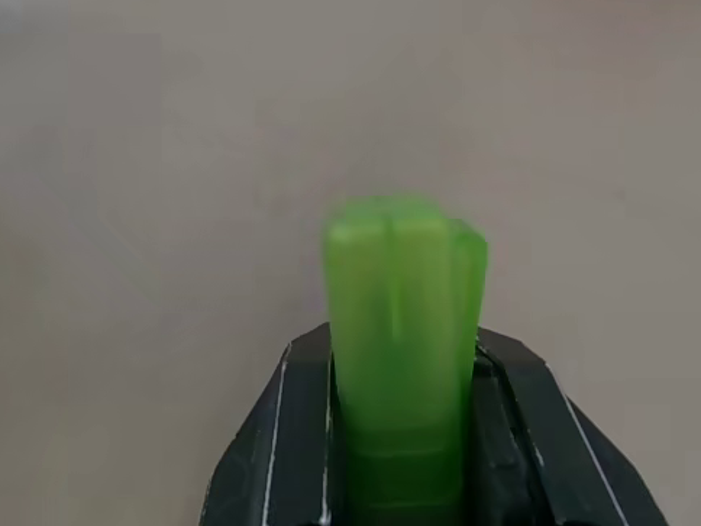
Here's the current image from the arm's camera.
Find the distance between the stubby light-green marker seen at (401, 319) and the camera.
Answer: Approx. 6.4 centimeters.
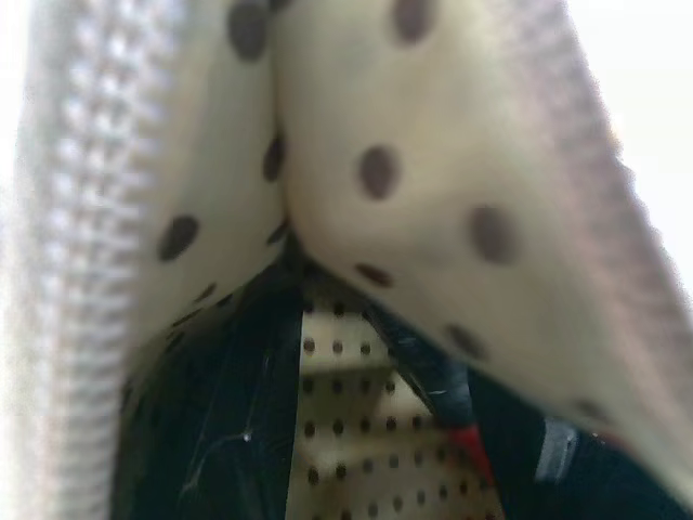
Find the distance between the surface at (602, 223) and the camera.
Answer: Approx. 3.7 centimeters.
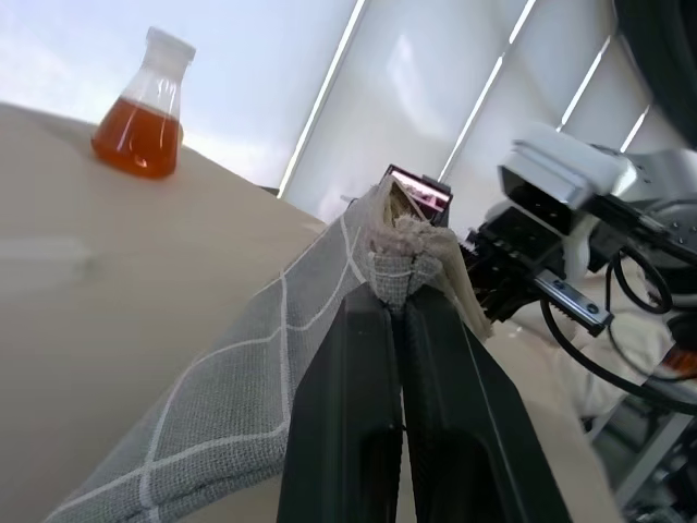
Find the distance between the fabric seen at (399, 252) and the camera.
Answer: Approx. 8.3 centimeters.
